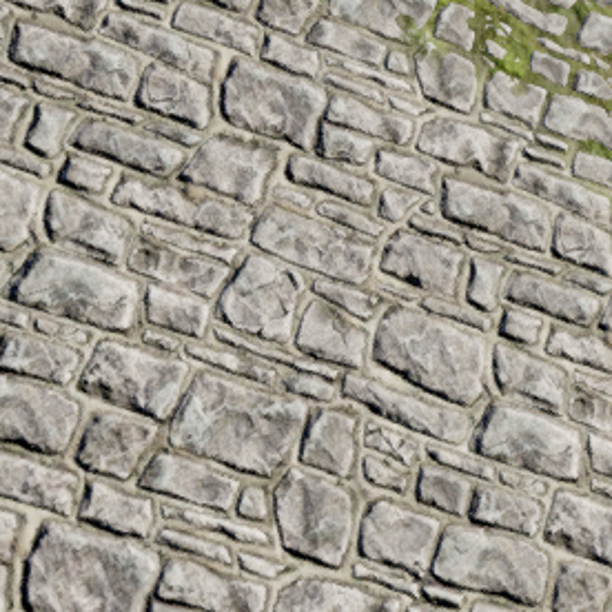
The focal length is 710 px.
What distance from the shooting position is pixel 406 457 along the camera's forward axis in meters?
5.33

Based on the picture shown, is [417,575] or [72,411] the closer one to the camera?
[72,411]

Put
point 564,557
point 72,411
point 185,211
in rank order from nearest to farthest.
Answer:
point 72,411
point 185,211
point 564,557

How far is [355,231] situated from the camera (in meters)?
5.44

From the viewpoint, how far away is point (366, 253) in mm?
5440

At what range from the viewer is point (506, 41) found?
597cm

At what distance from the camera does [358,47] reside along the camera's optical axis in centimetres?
563

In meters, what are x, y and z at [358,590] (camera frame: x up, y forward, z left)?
(-1.89, 5.14, -0.34)

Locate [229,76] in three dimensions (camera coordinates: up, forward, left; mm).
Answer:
(1812, 5341, 605)

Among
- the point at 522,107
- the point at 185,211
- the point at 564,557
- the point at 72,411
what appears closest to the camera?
the point at 72,411

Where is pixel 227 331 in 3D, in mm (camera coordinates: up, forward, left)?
(-153, 5121, 575)

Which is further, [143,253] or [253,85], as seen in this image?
[253,85]

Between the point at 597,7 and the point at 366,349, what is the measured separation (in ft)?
12.5

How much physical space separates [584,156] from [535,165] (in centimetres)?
47

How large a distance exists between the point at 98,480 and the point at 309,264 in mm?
2078

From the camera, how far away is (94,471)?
4.81m

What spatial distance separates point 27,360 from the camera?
4.78 meters

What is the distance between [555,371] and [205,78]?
3530mm

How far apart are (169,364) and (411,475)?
190 centimetres

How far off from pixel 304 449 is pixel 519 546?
5.65 feet

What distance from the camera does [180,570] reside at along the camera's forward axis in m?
4.88

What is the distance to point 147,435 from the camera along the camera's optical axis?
16.1 feet

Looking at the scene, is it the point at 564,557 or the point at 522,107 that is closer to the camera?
the point at 564,557
